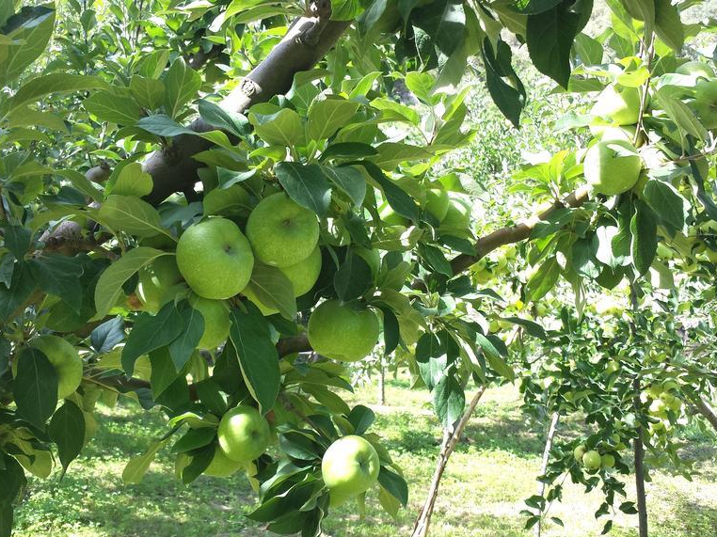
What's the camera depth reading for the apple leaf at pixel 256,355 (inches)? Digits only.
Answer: 33.9
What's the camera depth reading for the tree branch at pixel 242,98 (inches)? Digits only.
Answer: 40.5
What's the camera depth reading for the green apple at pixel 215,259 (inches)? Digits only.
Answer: 32.9
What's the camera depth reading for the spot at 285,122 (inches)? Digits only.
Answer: 33.0
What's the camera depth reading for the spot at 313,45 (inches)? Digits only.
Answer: 39.5
